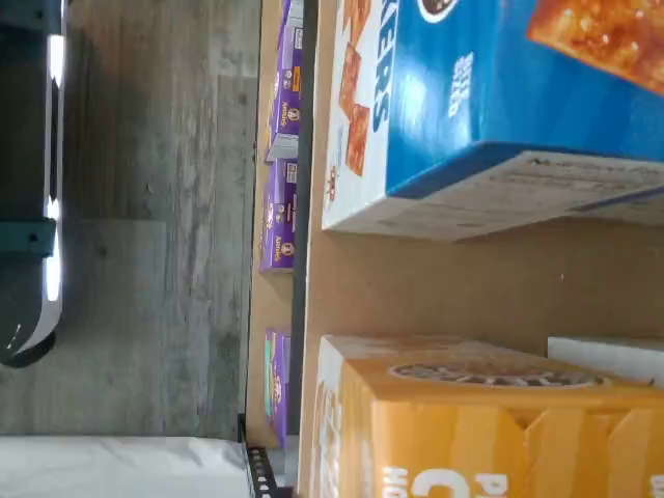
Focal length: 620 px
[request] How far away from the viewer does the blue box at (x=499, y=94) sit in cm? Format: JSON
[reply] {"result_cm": 12.7}
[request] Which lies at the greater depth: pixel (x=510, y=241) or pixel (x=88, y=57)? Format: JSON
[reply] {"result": "pixel (x=88, y=57)"}
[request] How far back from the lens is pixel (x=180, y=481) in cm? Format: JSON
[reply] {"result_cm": 93.0}
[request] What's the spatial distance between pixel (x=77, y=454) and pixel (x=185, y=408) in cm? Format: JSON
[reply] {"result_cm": 16.8}
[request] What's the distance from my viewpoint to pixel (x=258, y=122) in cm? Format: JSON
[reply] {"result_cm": 99.8}
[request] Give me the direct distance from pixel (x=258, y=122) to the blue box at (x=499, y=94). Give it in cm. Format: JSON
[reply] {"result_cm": 90.5}
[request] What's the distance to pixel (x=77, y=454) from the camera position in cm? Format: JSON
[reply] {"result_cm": 93.9}
